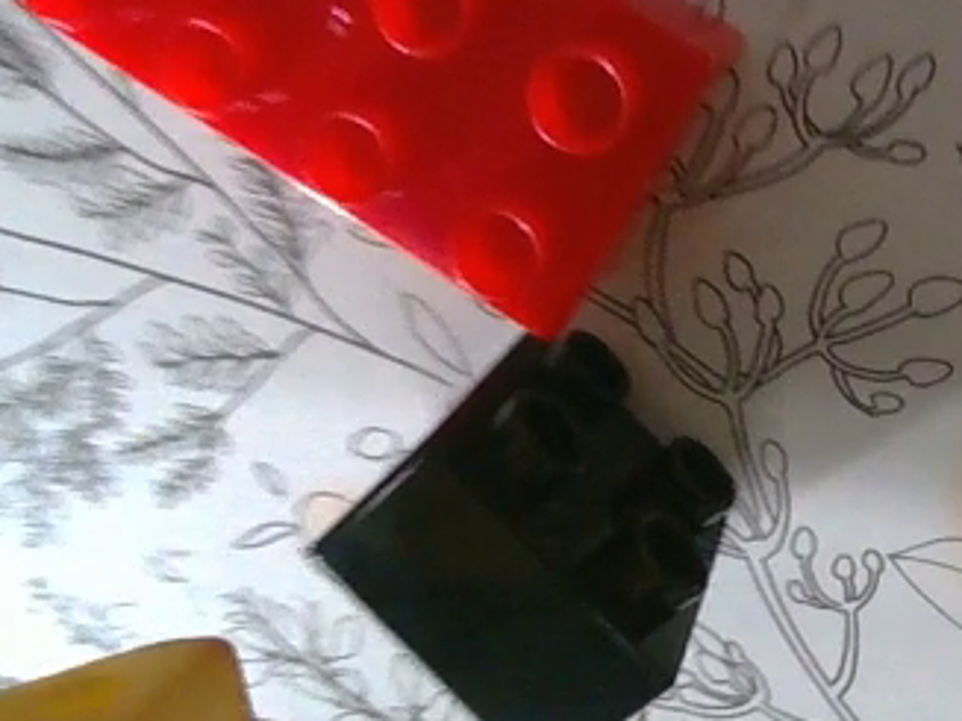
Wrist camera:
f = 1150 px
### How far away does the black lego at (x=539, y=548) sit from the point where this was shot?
about 10.7 cm

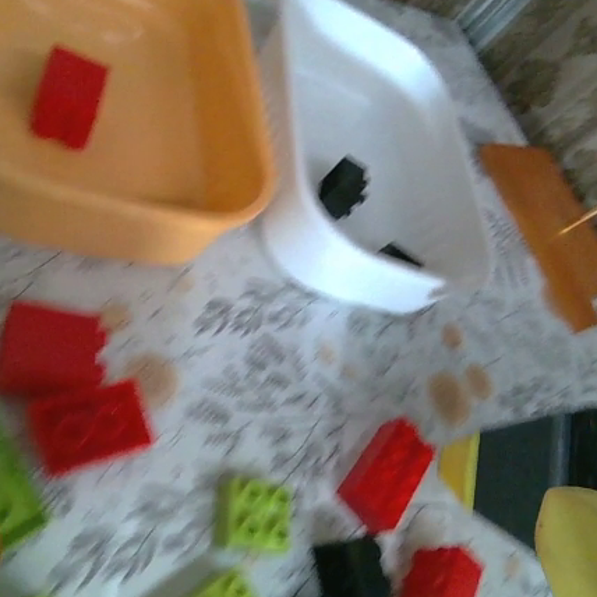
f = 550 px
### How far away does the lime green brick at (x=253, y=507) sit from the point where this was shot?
about 25.4 cm

